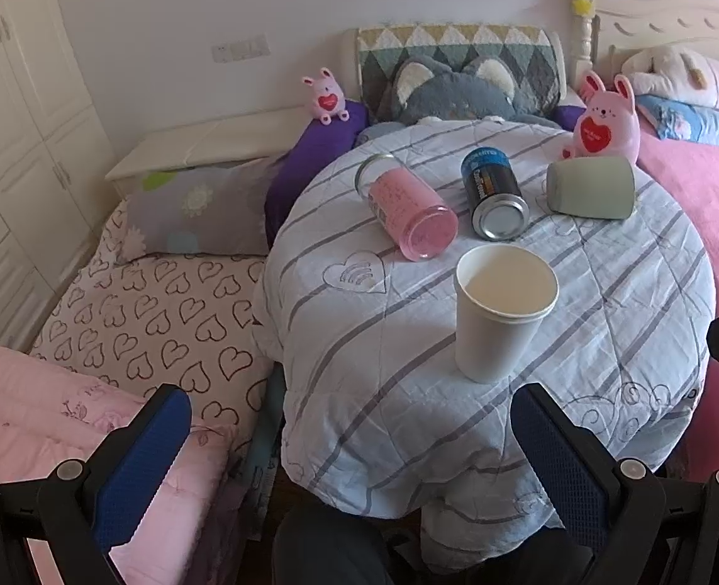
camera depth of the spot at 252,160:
115.4 cm
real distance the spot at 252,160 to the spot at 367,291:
95.3 cm
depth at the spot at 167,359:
87.4 cm
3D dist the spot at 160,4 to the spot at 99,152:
86.3 cm
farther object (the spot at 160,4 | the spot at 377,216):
the spot at 160,4
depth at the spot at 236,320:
93.0 cm
